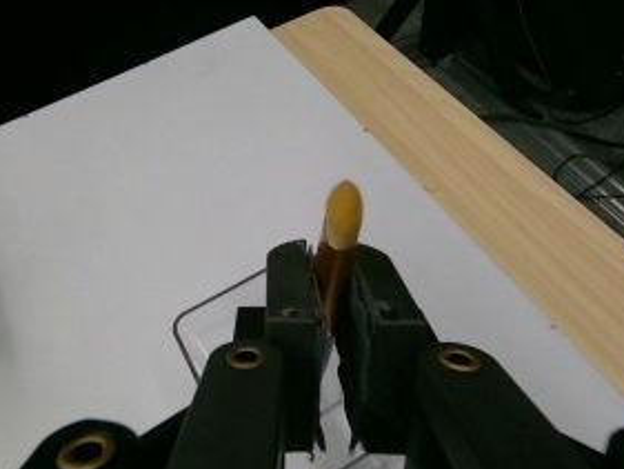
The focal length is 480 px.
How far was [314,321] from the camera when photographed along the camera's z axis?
2.99 inches

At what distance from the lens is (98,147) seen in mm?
413

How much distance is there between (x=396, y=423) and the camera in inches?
3.05

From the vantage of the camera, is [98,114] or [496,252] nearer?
[496,252]

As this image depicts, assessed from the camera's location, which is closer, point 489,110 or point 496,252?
point 496,252

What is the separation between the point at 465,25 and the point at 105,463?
5.043ft

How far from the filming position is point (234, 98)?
0.43 metres

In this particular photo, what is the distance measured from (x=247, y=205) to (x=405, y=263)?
0.12m

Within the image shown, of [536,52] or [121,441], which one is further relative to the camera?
[536,52]

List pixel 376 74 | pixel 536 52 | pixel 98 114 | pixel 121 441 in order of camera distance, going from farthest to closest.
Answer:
pixel 536 52
pixel 376 74
pixel 98 114
pixel 121 441

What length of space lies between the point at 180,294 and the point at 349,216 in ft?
0.88

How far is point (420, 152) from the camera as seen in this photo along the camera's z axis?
0.41 meters

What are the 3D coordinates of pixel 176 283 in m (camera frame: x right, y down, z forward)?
(-0.095, 0.034, 0.332)

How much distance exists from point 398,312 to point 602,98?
146.7 cm

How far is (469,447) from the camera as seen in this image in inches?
2.16

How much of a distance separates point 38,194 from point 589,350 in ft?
1.39

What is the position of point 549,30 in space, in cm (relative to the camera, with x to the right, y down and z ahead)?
(58.2, -50.3, 124.2)

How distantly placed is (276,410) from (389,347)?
0.02m

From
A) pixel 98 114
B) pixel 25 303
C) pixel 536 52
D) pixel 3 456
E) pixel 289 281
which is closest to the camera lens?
pixel 289 281

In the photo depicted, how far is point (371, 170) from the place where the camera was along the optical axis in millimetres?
378

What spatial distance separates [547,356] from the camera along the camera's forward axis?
291 millimetres

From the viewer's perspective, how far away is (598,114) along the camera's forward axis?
4.352ft

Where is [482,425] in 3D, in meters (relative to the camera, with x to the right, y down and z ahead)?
(0.020, 0.022, 0.058)
